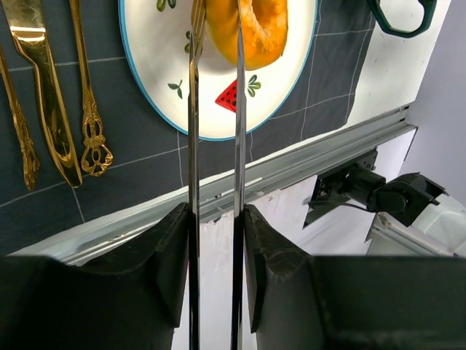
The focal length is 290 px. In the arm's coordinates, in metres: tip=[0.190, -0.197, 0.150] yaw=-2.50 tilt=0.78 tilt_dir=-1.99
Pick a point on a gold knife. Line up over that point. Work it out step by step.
Gold knife: at (25, 17)
Going straight down, the gripper lands at: (118, 136)
Gap right in the picture ≈ -0.040 m
Gap up in the picture ≈ 0.087 m
Picture right, in the arm's axes = (cos(yaw), sin(yaw)) = (cos(-2.50), sin(-2.50)) = (-0.801, -0.598)
Picture up, in the arm's axes = (-sin(yaw), cos(yaw)) = (0.598, -0.801)
Move = gap right · picture right + gap up · picture up = -0.040 · (-0.801, -0.598) + 0.087 · (0.598, -0.801) = (0.084, -0.046) m
New position = tip + move = (0.190, -0.197) + (0.084, -0.046) = (0.274, -0.243) m
Length of the move = √(0.084² + (-0.046)²) = 0.096 m
Lined up before the move (within 0.02 m)? 0.096 ≥ 0.02, so no
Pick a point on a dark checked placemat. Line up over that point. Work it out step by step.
Dark checked placemat: at (149, 169)
Going straight down, the gripper lands at: (118, 136)
Gap right in the picture ≈ 0.023 m
Gap up in the picture ≈ -0.041 m
Picture right, in the arm's axes = (cos(yaw), sin(yaw)) = (cos(-2.50), sin(-2.50)) = (-0.801, -0.598)
Picture up, in the arm's axes = (-sin(yaw), cos(yaw)) = (0.598, -0.801)
Move = gap right · picture right + gap up · picture up = 0.023 · (-0.801, -0.598) + (-0.041) · (0.598, -0.801) = (-0.043, 0.019) m
New position = tip + move = (0.190, -0.197) + (-0.043, 0.019) = (0.147, -0.178) m
Length of the move = √((-0.043)² + 0.019²) = 0.047 m
Lined up before the move (within 0.02 m)? 0.047 ≥ 0.02, so no
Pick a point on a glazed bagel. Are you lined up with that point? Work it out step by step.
Glazed bagel: at (264, 17)
Going straight down, the gripper lands at: (118, 136)
Gap right in the picture ≈ 0.116 m
Gap up in the picture ≈ 0.085 m
Picture right, in the arm's axes = (cos(yaw), sin(yaw)) = (cos(-2.50), sin(-2.50)) = (-0.801, -0.598)
Picture up, in the arm's axes = (-sin(yaw), cos(yaw)) = (0.598, -0.801)
Move = gap right · picture right + gap up · picture up = 0.116 · (-0.801, -0.598) + 0.085 · (0.598, -0.801) = (-0.042, -0.137) m
New position = tip + move = (0.190, -0.197) + (-0.042, -0.137) = (0.148, -0.334) m
Length of the move = √((-0.042)² + (-0.137)²) = 0.143 m
Lined up (within 0.02 m)? 0.143 ≥ 0.02, so no
